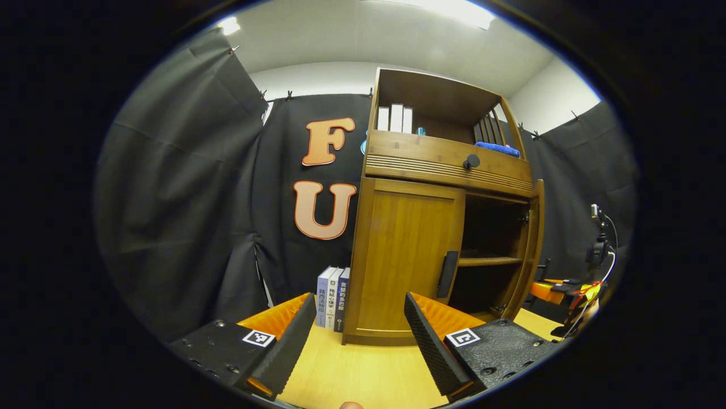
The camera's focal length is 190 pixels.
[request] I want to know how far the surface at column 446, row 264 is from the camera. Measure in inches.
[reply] about 15.5 in
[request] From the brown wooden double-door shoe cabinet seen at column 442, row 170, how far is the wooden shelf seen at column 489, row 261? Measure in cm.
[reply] about 34.7 cm
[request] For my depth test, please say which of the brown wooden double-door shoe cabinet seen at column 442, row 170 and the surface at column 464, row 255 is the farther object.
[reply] the surface at column 464, row 255
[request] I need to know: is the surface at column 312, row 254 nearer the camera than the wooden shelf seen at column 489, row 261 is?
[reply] no
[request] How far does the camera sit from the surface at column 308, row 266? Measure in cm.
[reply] about 93.9 cm
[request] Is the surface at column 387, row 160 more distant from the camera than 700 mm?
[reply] no
